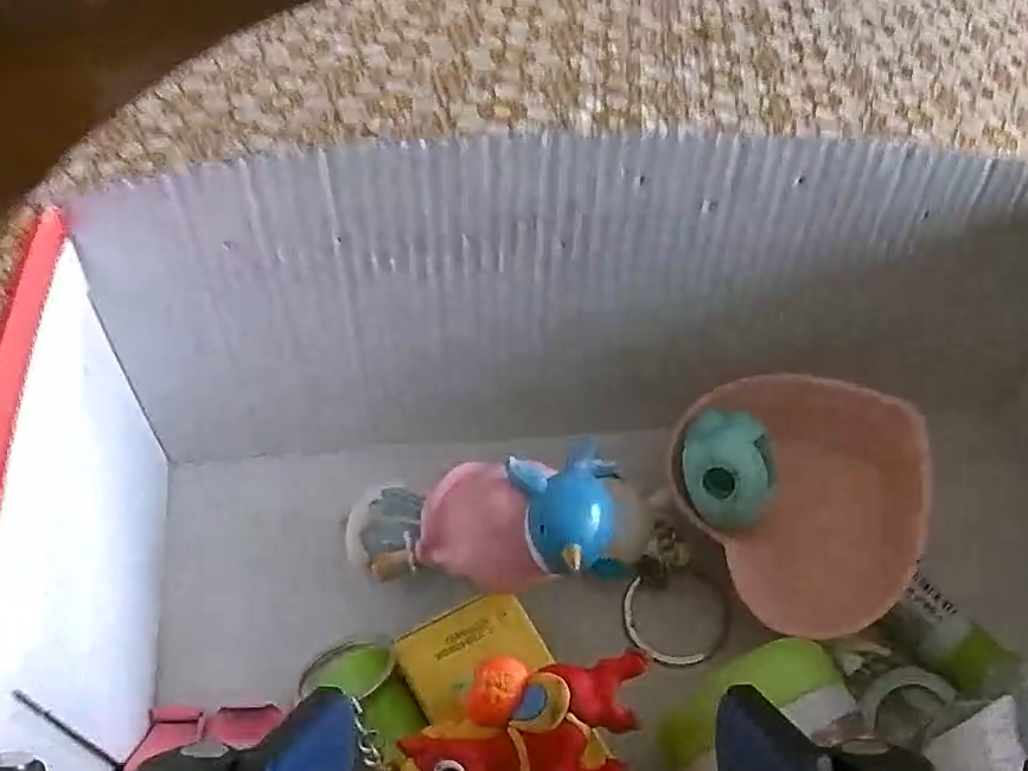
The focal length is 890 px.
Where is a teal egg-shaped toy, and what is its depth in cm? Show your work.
Position in the image: (726, 459)
Endpoints: (727, 411), (727, 530)
Size in pixels = 530 − 411 = 119 px
True size ≈ 3.0 cm
Depth = focal length × true size / size in pixels = 890 × 3.0 / 119 = 22.4 cm
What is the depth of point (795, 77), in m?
0.380
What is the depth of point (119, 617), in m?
0.196
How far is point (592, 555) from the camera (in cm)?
19.3
